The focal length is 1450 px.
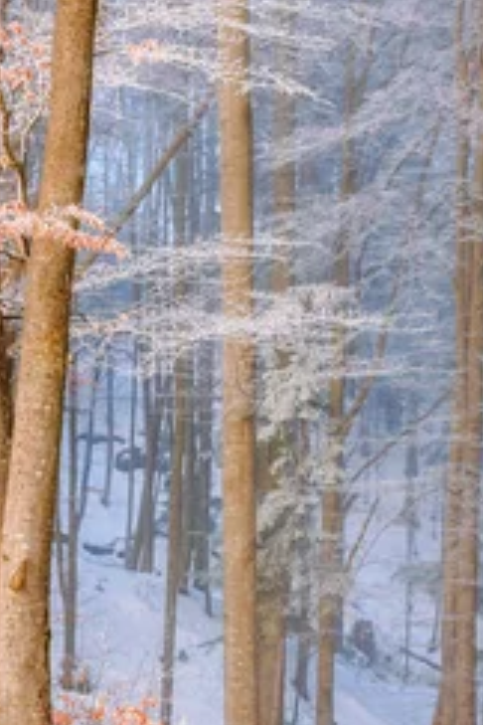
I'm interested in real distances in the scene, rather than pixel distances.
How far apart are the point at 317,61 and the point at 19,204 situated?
1133 centimetres

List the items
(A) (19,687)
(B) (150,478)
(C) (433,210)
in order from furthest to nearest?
(B) (150,478) > (C) (433,210) > (A) (19,687)

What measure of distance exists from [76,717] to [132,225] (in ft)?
66.9

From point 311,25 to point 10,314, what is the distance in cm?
859

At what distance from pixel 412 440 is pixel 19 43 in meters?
13.4

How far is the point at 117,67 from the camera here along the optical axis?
7.97 m

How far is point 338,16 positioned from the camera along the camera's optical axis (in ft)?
38.6

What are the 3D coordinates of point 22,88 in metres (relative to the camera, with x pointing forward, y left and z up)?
(7.38, 1.10, 1.38)

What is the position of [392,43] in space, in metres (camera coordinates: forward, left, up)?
(19.33, -2.02, 4.29)

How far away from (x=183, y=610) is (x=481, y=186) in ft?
46.8

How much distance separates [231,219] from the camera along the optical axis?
423 inches

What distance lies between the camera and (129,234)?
99.4 feet

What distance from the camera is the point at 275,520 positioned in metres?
14.8

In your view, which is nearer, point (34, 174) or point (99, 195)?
point (34, 174)

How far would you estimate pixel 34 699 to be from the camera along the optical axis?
5.70 meters

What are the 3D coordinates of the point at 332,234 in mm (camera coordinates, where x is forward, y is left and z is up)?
(16569, -1044, 1471)

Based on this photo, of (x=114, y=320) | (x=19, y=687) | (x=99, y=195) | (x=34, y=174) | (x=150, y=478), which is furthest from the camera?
(x=99, y=195)

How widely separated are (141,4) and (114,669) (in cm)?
1612

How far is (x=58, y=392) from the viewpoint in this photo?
5.79 m

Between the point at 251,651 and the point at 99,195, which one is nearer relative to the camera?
the point at 251,651

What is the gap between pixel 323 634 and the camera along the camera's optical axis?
15.7 m

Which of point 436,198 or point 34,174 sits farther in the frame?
point 436,198

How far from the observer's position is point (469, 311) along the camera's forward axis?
1582 centimetres
